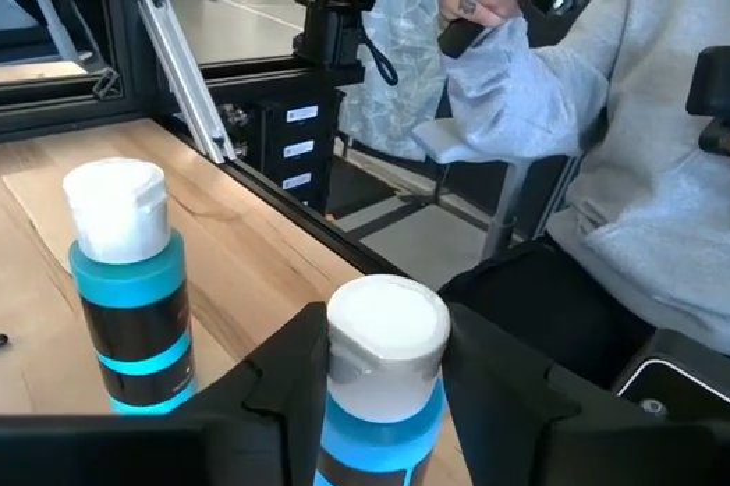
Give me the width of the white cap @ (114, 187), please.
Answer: 2.6 cm.
